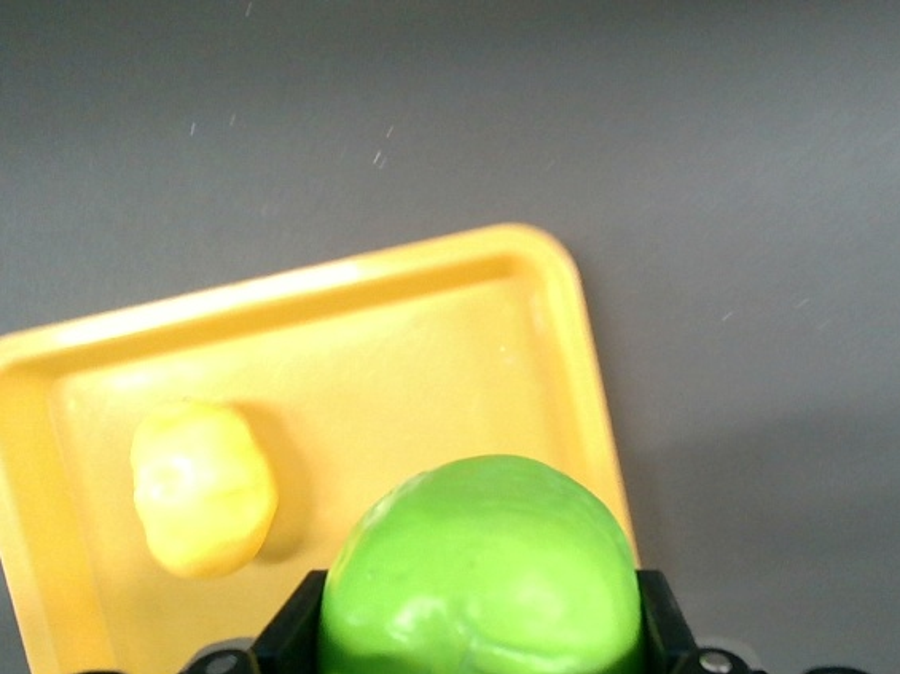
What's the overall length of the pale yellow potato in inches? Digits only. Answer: 3.5
